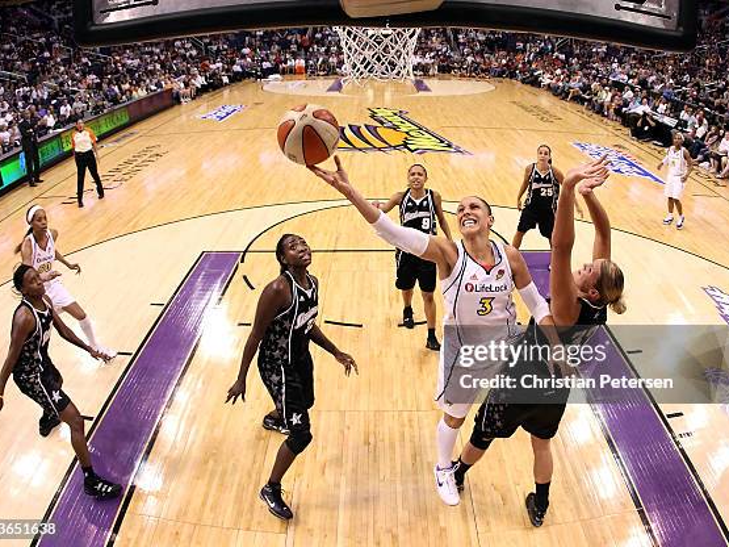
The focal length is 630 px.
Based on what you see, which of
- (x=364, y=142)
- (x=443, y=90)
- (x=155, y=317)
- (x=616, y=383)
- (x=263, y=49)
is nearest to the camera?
(x=616, y=383)

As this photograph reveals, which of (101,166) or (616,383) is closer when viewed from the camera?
(616,383)

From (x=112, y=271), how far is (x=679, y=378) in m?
6.55

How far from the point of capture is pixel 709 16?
100 feet

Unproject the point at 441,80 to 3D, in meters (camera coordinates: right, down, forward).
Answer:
(3.30, -8.18, 26.62)

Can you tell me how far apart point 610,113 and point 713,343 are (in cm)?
1448

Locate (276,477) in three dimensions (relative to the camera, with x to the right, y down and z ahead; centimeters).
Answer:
(-57, 132, 406)

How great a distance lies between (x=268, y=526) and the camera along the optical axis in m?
4.08

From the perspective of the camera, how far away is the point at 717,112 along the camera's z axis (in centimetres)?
1621

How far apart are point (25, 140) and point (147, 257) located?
539cm

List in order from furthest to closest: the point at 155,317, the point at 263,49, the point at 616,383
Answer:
the point at 263,49
the point at 155,317
the point at 616,383

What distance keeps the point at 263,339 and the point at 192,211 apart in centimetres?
691

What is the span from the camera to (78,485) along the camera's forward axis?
4.45 meters

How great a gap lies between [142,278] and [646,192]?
29.1ft

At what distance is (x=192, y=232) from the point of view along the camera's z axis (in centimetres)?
930

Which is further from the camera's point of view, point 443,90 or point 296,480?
point 443,90

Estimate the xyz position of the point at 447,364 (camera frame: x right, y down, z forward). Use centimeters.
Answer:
(51, 57, 388)

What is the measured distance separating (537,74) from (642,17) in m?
25.5

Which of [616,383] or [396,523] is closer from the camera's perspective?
[396,523]

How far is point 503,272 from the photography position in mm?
3647

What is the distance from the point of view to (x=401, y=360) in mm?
5969

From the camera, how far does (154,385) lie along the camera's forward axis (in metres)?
5.61

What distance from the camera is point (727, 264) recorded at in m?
8.27
